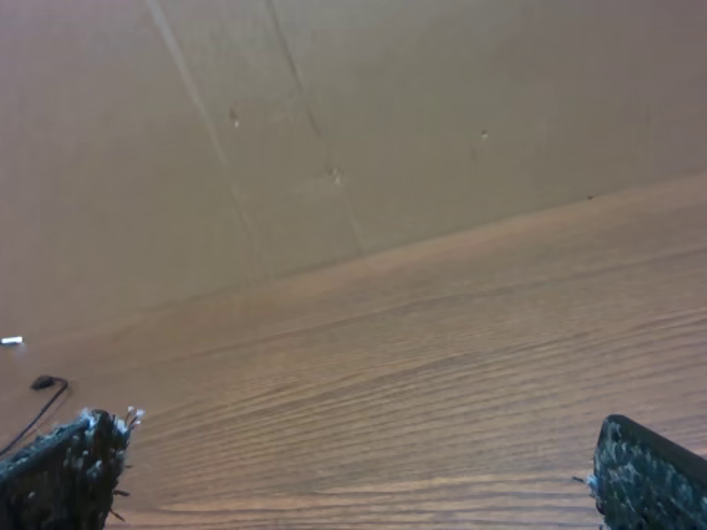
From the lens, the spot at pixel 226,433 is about 423 millimeters away.
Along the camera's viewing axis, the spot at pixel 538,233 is 542 millimeters out.
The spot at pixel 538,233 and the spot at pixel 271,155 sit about 346 millimeters from each other.
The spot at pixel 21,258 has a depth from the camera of 786 millimeters.
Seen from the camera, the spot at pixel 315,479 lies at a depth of 340 millimeters.
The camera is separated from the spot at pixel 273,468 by 364 millimeters.
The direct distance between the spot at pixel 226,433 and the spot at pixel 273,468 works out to 78 millimeters.
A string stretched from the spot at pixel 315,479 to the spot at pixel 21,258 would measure 700 millimeters.
